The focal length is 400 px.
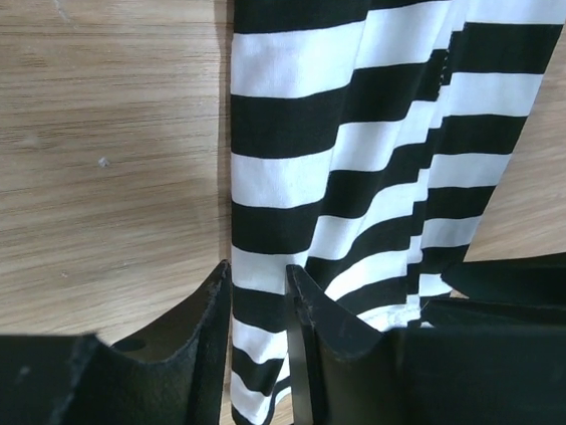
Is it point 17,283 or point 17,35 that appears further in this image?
point 17,283

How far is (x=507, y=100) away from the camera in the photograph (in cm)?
18.3

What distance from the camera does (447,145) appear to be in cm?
18.9

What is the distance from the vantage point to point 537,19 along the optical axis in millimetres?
166

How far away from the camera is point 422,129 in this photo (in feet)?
0.554

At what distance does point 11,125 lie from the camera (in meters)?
0.106

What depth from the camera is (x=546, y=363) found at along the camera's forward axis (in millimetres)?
33

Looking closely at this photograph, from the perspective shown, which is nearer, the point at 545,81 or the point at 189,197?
the point at 189,197

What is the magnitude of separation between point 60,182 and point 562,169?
0.299 metres

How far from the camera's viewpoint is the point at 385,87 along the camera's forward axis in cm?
14.6

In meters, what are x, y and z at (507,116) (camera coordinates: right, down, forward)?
(0.105, -0.045, 0.187)

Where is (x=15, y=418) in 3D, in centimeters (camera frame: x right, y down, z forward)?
(-2.0, 1.5, 2.8)

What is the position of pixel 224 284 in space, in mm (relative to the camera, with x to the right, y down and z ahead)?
(-17, 21, 116)

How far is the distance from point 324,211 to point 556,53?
0.156m

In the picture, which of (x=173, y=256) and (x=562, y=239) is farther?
(x=562, y=239)

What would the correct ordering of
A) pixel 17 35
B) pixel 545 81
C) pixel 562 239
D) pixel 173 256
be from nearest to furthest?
pixel 17 35 → pixel 173 256 → pixel 545 81 → pixel 562 239

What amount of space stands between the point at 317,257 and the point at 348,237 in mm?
16

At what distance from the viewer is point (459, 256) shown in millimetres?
227

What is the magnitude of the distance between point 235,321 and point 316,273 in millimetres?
41

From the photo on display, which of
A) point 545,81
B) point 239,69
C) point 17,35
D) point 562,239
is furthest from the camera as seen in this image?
point 562,239

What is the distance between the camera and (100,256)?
13.7 centimetres

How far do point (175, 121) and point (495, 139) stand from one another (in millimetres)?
152

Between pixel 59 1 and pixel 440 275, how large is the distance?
215 millimetres
